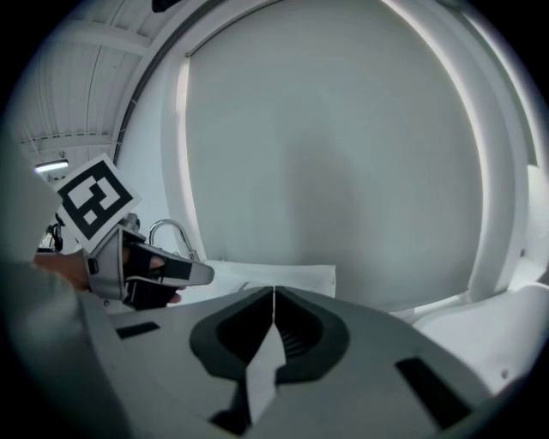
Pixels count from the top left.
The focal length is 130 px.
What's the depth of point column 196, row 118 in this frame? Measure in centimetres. 59 centimetres
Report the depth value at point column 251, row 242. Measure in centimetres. 58 centimetres
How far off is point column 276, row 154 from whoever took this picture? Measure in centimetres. 46 centimetres
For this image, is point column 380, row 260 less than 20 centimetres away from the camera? no
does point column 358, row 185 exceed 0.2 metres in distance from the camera yes
